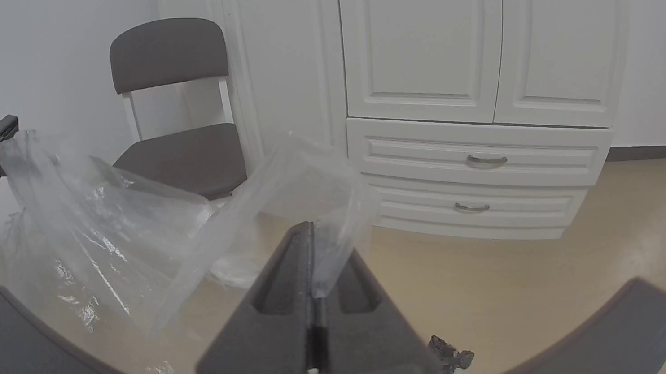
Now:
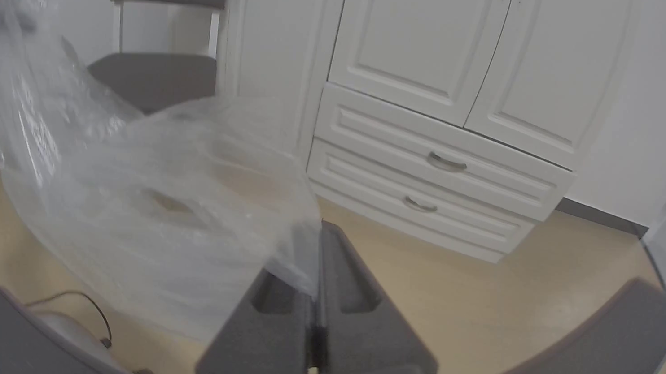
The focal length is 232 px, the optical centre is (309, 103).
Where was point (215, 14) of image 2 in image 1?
[221, 81]
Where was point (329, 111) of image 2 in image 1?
[358, 144]
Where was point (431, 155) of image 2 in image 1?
[469, 159]
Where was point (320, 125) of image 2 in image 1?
[353, 160]
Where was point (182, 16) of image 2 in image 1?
[191, 90]
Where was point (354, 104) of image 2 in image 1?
[381, 131]
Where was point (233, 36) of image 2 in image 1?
[244, 96]
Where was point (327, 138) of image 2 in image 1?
[363, 170]
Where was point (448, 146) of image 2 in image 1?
[483, 145]
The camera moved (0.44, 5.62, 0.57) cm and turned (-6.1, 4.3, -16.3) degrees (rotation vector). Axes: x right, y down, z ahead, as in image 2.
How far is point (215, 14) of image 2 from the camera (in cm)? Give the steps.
Match in image 1: (221, 81)
Lens distortion: too large to triangulate
Depth by eye ~ 70.4 cm
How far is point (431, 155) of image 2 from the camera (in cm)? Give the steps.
Match in image 1: (469, 159)
Lens distortion: too large to triangulate
Depth by eye ~ 58.5 cm
